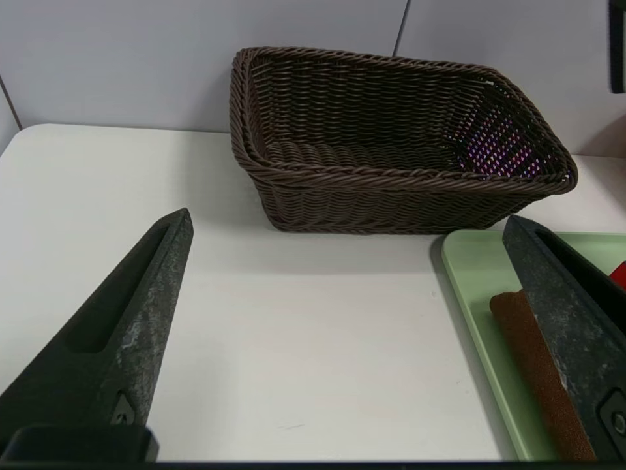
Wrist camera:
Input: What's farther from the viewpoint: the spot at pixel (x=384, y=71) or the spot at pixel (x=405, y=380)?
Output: The spot at pixel (x=384, y=71) is deeper.
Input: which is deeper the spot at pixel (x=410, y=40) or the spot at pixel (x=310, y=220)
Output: The farther one is the spot at pixel (x=410, y=40).
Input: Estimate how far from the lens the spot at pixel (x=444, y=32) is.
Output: I'd say 44 cm.
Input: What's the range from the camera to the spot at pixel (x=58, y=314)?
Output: It's about 31 cm away.
